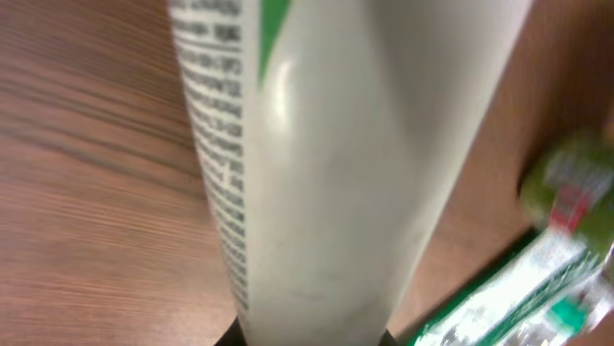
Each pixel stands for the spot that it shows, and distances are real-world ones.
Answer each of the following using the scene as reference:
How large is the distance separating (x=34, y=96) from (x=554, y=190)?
28.3cm

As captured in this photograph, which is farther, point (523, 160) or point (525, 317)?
point (525, 317)

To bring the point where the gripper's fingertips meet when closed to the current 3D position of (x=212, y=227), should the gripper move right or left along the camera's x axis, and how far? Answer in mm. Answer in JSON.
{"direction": "left", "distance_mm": 47}

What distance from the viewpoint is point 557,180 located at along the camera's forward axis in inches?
7.98

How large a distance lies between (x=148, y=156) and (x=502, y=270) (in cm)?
27.6

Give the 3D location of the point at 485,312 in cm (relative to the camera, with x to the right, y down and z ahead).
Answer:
(16.3, 12.6, 27.6)

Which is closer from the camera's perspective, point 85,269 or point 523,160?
point 85,269

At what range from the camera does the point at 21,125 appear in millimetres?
117

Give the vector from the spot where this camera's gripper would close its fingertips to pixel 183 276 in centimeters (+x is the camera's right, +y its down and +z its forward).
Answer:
(-6.5, 2.2, 7.3)

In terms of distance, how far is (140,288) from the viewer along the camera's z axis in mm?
164

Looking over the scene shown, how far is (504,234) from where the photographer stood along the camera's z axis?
0.236 meters

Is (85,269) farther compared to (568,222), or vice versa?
(568,222)

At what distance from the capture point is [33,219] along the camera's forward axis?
0.436 ft

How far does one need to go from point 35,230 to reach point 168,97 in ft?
0.275

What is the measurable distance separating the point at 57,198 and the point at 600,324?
53.6 centimetres

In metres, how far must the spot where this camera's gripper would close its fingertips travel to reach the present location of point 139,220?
0.095

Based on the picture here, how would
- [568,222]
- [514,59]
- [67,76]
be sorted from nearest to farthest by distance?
[67,76] < [514,59] < [568,222]

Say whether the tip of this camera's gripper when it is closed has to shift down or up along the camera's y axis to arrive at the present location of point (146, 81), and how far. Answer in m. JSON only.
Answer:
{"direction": "up", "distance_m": 0.071}

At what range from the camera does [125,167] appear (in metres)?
0.135

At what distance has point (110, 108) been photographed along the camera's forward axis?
0.404ft

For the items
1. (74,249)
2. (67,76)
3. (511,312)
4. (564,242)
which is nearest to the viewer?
(67,76)

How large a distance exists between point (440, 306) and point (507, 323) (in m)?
0.101

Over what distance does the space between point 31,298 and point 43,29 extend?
0.125 metres

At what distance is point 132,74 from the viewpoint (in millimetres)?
120

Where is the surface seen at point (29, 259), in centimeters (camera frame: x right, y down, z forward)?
(-12.5, 3.9, 14.0)

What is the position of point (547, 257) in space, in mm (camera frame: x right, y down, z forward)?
(210, 74, 266)

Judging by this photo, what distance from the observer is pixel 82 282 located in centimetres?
15.2
